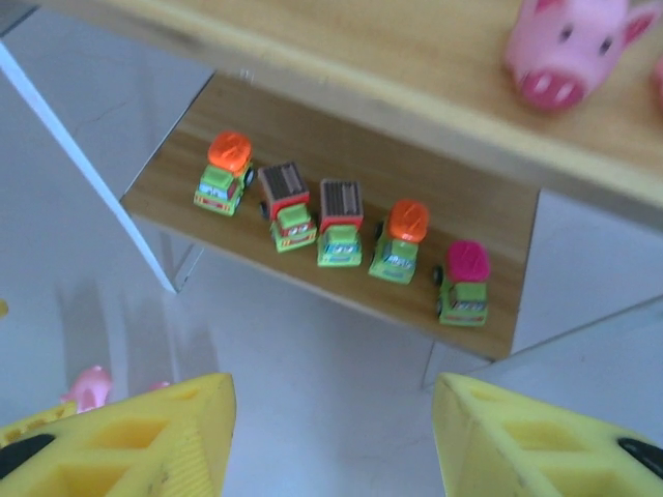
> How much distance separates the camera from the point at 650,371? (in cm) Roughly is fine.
The point at 650,371 sits about 45cm away.
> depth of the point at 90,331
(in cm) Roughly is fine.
Close to 40cm.
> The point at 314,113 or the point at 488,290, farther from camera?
The point at 314,113 is further.
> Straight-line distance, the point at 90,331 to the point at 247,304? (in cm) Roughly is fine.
16cm or so.
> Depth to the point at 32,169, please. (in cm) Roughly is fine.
That's 47cm.
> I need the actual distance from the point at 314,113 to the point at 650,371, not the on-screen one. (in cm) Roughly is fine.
I get 46cm.
